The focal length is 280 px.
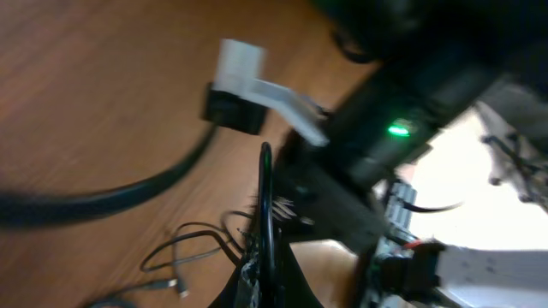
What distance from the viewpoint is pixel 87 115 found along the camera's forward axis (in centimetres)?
40.6

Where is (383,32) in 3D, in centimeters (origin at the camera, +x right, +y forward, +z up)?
(5.4, 13.6, 6.0)

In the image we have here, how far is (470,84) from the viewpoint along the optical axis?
0.449 ft

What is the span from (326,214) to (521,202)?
2.769 meters

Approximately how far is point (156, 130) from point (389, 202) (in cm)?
45.5

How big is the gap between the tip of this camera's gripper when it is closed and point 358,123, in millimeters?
92

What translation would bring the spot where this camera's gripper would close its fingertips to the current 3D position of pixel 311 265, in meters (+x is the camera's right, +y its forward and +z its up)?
(0.063, 0.378, -0.156)

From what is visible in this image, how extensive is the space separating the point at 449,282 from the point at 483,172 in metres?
2.191

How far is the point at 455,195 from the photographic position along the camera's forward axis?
187.4 centimetres

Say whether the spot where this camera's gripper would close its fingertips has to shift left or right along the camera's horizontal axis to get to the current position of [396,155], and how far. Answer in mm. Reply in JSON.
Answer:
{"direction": "right", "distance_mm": 69}

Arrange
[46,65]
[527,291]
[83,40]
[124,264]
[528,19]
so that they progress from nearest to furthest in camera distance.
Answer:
[528,19]
[527,291]
[124,264]
[46,65]
[83,40]

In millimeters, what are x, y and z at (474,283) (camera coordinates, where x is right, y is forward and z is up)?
(231, 318, -149)

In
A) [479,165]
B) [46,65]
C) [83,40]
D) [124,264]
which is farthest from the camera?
[479,165]

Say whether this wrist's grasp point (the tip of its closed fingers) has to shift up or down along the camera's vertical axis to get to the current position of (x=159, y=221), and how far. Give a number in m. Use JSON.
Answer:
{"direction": "down", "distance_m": 0.063}

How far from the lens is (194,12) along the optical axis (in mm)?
531

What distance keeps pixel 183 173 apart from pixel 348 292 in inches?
13.79

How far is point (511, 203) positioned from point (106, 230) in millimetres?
2680

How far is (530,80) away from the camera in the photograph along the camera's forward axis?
4.47 inches

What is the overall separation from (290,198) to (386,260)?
38.7 cm

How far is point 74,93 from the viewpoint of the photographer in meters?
0.406

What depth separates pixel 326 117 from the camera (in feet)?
0.563

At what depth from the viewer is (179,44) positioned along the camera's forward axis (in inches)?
19.59

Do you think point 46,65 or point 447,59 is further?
point 46,65

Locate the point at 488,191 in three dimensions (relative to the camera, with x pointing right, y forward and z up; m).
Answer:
(1.576, 2.028, -0.271)

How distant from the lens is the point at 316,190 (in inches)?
6.38

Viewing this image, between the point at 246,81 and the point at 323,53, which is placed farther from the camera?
the point at 323,53
